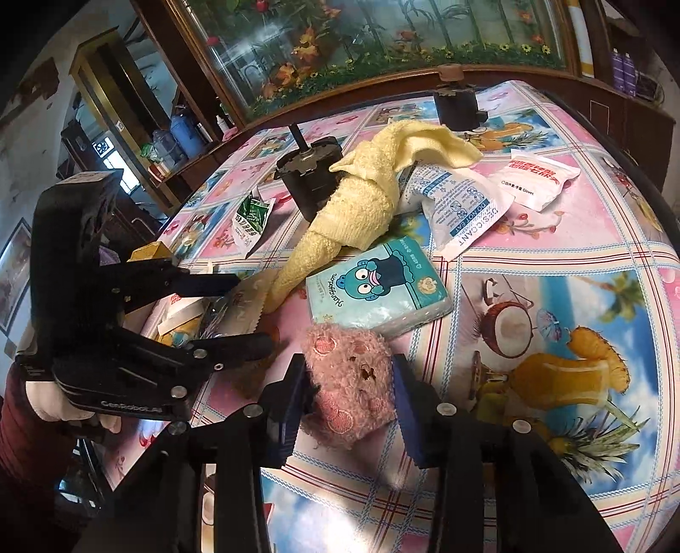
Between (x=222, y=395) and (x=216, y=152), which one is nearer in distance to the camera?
(x=222, y=395)

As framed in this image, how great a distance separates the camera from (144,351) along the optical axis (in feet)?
0.326

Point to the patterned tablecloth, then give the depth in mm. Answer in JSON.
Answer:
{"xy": [552, 263], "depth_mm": 126}

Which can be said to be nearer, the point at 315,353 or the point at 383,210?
the point at 315,353

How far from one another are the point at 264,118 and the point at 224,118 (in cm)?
31.4

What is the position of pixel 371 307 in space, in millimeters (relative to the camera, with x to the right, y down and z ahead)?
(13, 8, 135)

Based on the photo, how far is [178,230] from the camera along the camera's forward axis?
410 mm

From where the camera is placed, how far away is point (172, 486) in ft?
0.133

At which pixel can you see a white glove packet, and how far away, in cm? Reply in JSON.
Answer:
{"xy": [539, 175], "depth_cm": 15.3}

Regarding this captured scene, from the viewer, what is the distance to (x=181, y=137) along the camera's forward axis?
1270 millimetres

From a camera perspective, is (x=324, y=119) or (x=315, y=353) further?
(x=324, y=119)

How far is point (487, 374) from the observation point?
11.0 centimetres

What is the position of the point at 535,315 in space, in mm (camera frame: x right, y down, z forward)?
(102, 12, 115)

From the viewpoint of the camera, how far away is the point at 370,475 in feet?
0.331

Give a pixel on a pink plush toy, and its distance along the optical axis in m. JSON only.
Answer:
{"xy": [348, 383], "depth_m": 0.100}

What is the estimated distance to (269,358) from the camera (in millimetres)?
164

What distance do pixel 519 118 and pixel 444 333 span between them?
0.321m

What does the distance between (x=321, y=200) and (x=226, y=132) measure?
1.552 metres

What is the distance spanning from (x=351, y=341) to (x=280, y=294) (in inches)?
3.59

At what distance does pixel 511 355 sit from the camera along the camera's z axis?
0.110 meters

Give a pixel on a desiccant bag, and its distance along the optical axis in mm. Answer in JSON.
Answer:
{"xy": [463, 213], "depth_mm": 152}
